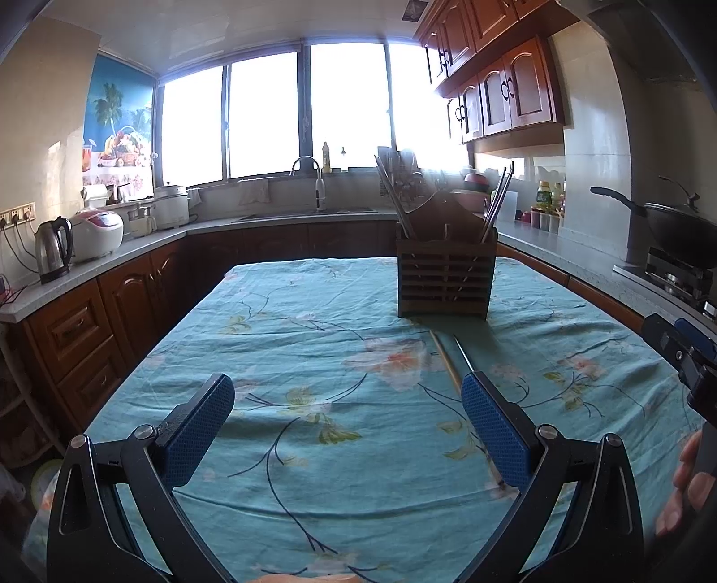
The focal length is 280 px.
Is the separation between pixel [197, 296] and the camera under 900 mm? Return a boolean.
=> False
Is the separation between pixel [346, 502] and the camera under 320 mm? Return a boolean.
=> True
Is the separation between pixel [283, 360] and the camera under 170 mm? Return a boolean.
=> False
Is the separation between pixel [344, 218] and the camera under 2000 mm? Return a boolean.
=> True
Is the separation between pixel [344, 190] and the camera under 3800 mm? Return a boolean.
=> True
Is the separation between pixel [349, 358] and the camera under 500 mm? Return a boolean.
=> True
